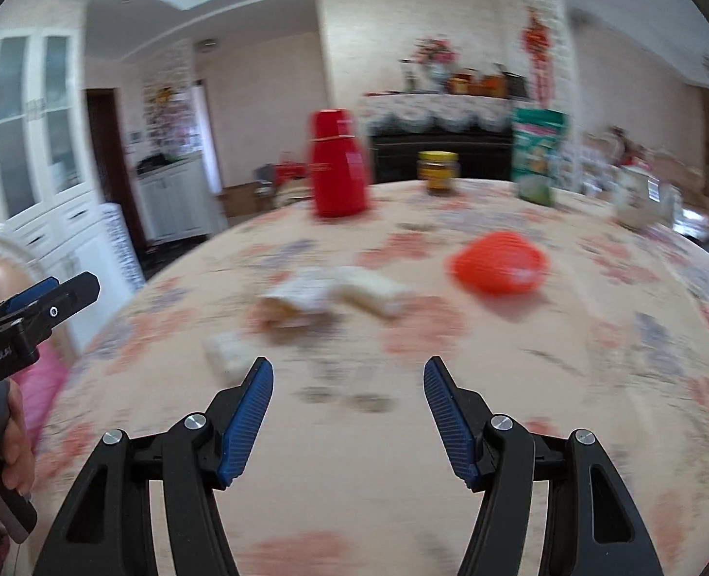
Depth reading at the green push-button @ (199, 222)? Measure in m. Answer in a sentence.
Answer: The camera can't see the green push-button from here.
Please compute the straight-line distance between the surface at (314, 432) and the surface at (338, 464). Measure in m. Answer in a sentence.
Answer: Going straight from the surface at (314, 432) to the surface at (338, 464) covers 0.032 m.
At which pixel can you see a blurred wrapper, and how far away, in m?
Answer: (308, 299), 0.281 m
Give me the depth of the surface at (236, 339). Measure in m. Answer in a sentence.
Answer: By my estimate, the surface at (236, 339) is 0.275 m from the camera.
